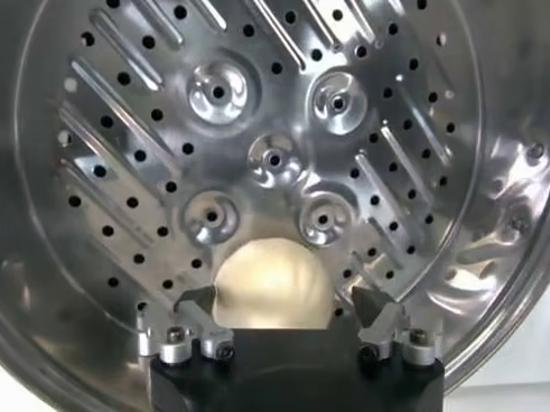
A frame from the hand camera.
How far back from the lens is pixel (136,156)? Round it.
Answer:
0.20 m.
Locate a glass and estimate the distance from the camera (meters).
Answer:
Not visible.
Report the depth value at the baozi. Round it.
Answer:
0.23 m.
